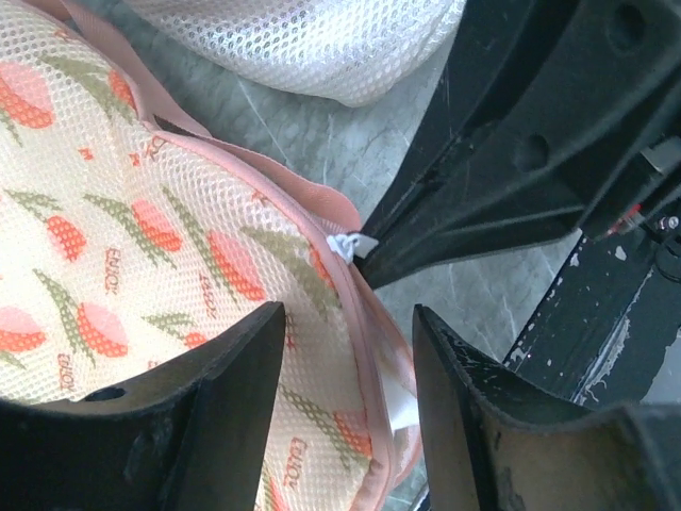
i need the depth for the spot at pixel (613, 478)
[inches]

~1.4 inches

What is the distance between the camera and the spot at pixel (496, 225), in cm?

~14.0 centimetres

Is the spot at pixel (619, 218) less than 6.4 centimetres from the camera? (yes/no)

no

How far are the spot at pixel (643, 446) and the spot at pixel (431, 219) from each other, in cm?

~10.3 centimetres

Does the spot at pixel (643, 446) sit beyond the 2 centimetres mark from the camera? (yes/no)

yes

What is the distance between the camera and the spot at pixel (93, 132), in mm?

~186 millimetres

